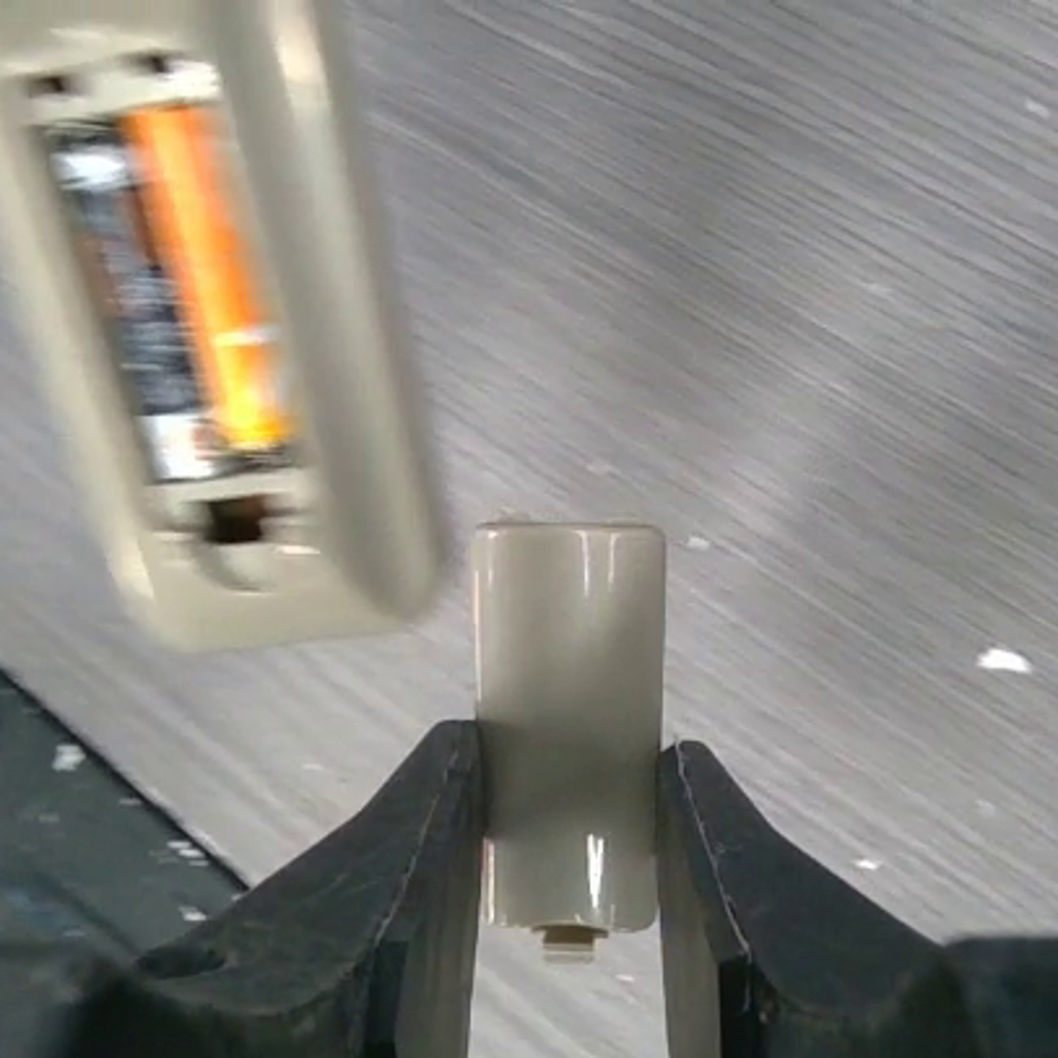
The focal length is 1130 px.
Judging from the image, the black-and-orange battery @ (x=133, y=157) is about 4.4 cm long.
